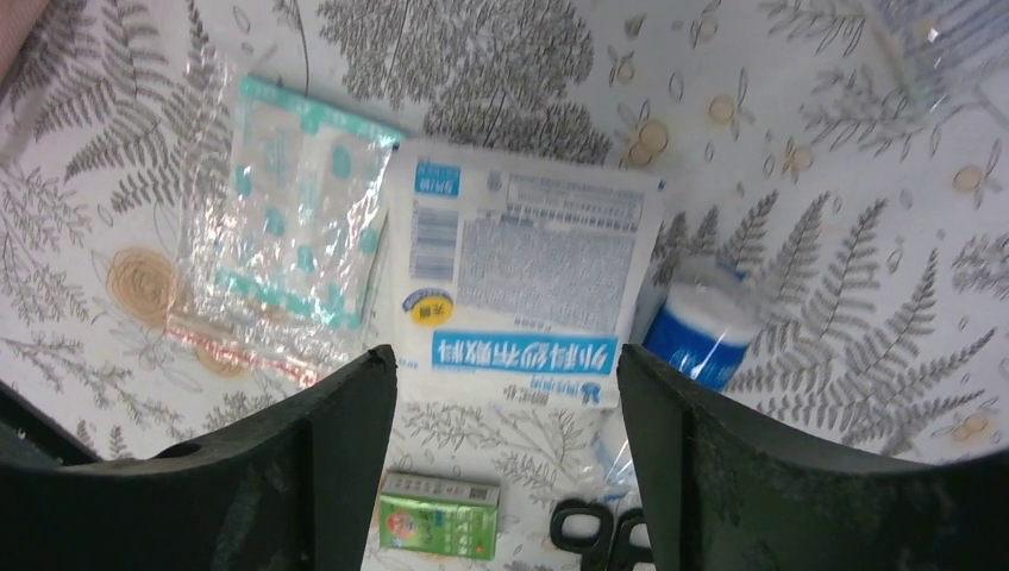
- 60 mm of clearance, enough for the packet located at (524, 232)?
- No
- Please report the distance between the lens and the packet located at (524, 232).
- About 185 mm
